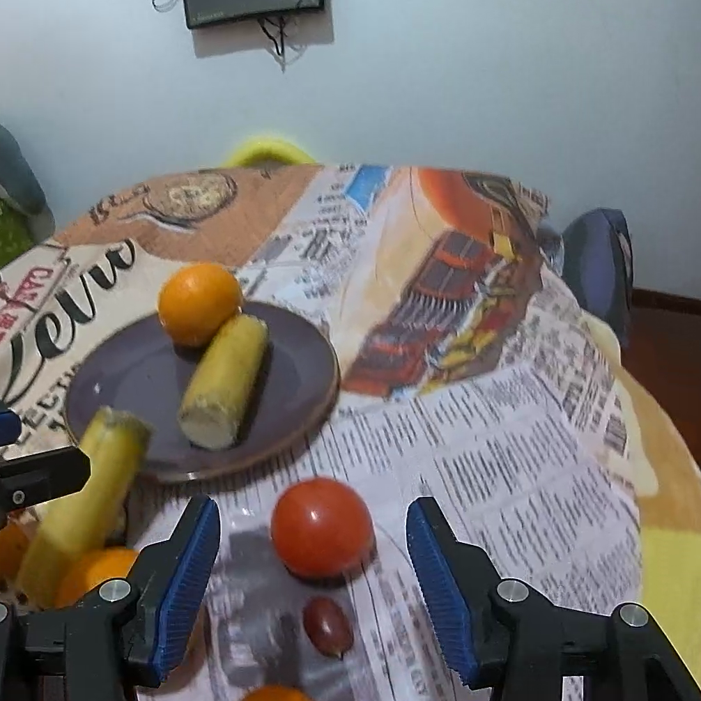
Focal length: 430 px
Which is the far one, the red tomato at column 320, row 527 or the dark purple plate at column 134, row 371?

dark purple plate

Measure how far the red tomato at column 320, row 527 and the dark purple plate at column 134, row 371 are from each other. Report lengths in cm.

20.9

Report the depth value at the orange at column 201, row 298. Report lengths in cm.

29.5

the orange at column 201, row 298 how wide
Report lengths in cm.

6.5

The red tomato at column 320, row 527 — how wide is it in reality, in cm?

4.5

